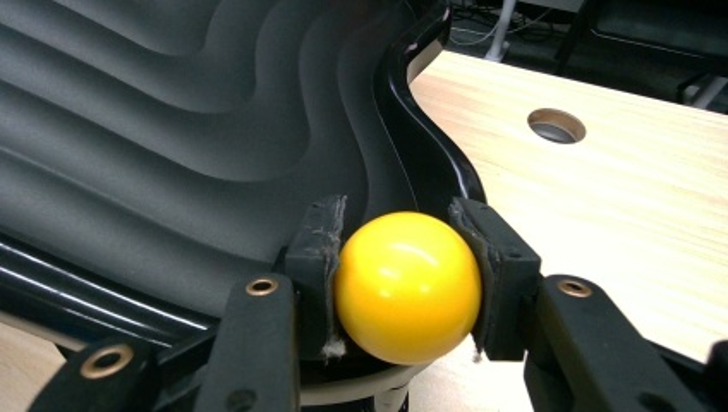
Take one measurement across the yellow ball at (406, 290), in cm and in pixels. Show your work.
True size ≈ 3.2 cm
Endpoints: (406, 213), (406, 363)
Size in pixels = 363 - 213 = 150 px
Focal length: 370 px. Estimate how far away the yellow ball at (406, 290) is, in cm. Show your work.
Depth = focal length * true size / size in pixels = 370 * 3.2 / 150 = 7.9 cm
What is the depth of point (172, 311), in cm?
8.2
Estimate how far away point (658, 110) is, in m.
0.347
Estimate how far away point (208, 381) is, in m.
0.047
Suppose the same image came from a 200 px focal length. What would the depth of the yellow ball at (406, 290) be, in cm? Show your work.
Depth = focal length * true size / size in pixels = 200 * 3.2 / 150 = 4.3 cm
